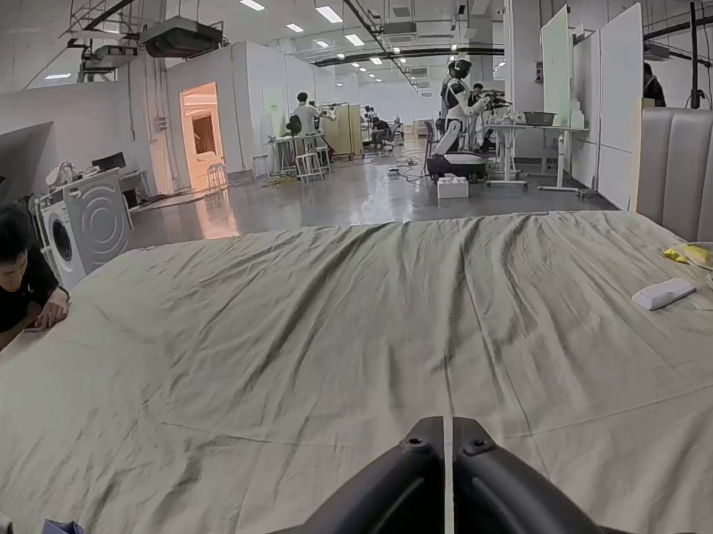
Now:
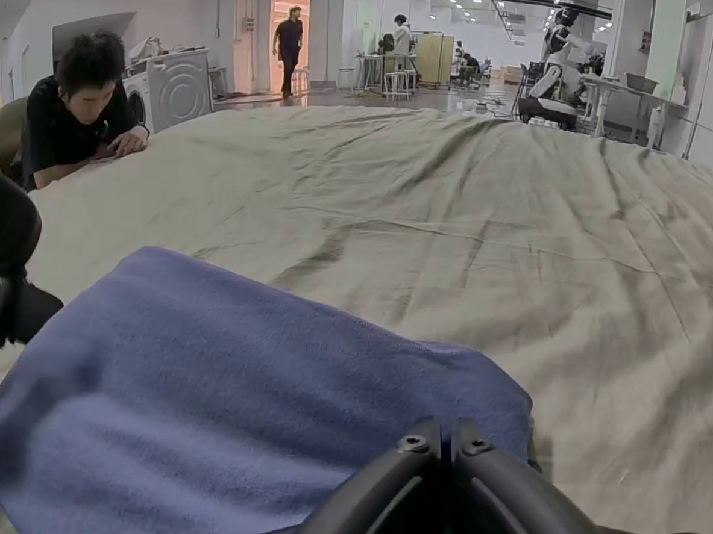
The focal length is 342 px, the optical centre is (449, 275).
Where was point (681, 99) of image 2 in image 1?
[580, 124]
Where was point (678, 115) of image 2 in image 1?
[582, 139]
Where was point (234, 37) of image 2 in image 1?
[149, 138]
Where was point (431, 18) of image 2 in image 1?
[339, 87]
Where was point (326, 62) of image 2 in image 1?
[240, 152]
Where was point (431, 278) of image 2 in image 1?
[254, 494]
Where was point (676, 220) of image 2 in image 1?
[517, 340]
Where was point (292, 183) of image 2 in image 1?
[169, 386]
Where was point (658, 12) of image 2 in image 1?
[545, 41]
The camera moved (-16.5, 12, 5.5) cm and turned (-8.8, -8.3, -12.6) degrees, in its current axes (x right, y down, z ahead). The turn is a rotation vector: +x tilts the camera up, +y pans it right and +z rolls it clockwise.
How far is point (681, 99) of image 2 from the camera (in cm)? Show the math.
Same point in image 1: (580, 124)
Lens distortion: too large to triangulate
Depth ~ 269.9 cm
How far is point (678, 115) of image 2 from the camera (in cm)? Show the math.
Same point in image 1: (582, 139)
Lens distortion: too large to triangulate
Depth ~ 295.8 cm
